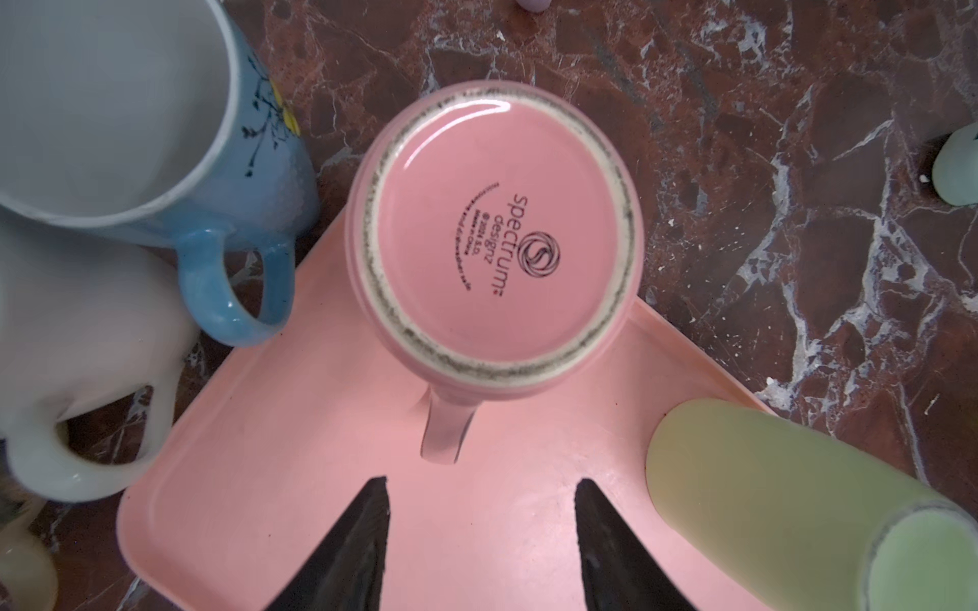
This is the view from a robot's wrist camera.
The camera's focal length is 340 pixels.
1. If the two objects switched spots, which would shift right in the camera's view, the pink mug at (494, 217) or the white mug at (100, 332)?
the white mug
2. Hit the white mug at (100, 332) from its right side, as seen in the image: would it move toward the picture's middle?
no
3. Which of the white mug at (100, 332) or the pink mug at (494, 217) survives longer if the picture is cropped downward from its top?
the white mug
